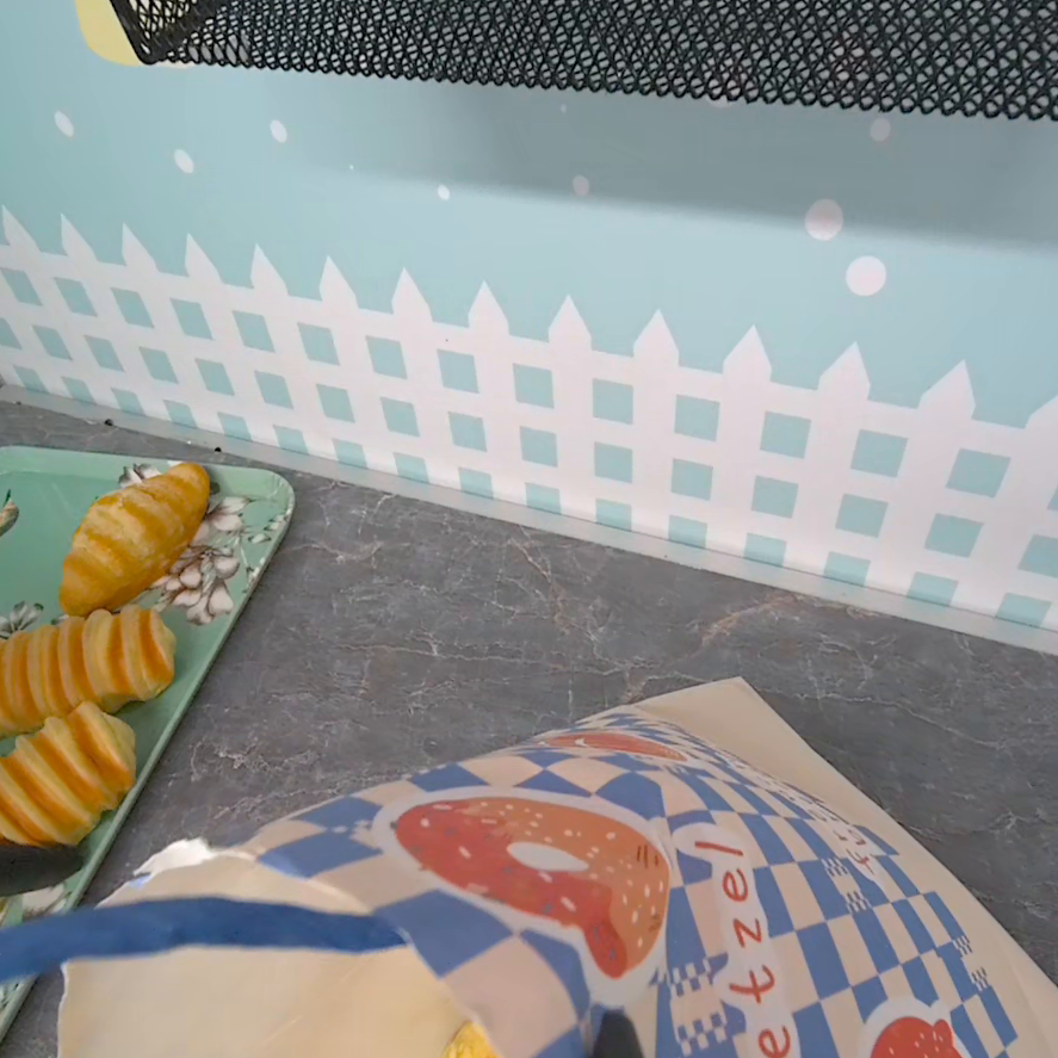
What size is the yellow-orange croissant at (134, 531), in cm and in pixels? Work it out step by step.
Real size ≈ 13.5 cm
Endpoints: (60, 599), (206, 468)
Size in pixels = √((206 − 60)² + (599 − 468)²) = 196 px
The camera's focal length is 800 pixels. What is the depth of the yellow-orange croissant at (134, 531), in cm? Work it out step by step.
Depth = focal length × real size ÷ size in pixels = 800 × 13.5 ÷ 196 = 55.1 cm
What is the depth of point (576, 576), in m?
0.578
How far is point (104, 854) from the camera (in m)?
0.464
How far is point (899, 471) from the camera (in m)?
0.515
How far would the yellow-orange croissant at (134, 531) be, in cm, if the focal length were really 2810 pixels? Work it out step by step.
Depth = focal length × real size ÷ size in pixels = 2810 × 13.5 ÷ 196 = 193.5 cm
